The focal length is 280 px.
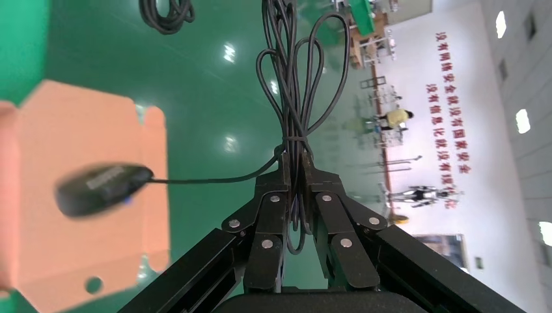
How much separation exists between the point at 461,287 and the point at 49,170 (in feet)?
1.562

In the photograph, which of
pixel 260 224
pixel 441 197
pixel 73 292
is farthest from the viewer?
pixel 441 197

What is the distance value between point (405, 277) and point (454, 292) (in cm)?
1.6

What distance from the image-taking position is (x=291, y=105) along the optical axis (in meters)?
0.147

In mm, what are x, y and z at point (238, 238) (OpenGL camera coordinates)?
(-13, -27, -96)

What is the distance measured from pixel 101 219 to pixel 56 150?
11.8 centimetres

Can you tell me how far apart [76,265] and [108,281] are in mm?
56

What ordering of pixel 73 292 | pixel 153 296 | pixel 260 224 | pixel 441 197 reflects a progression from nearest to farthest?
pixel 153 296, pixel 260 224, pixel 73 292, pixel 441 197

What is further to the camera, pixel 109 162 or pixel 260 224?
pixel 109 162

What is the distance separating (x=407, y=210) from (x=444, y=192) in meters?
0.595

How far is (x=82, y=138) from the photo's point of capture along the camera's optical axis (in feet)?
1.411

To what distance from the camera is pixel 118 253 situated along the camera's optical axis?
0.446m

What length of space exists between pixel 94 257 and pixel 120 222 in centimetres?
6.2

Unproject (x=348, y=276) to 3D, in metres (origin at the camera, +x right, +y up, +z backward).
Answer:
(0.019, -0.031, -0.075)

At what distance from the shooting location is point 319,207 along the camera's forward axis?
109 millimetres

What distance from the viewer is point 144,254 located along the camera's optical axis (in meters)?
0.486

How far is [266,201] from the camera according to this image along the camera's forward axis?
11.5 centimetres

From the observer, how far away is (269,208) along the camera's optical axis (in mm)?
110

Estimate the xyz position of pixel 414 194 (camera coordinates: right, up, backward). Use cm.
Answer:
(211.1, -53.9, -437.7)

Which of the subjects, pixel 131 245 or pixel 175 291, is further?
pixel 131 245

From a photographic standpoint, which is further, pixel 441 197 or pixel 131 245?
pixel 441 197

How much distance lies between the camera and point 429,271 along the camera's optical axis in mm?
78

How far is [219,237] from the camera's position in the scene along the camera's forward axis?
0.309ft
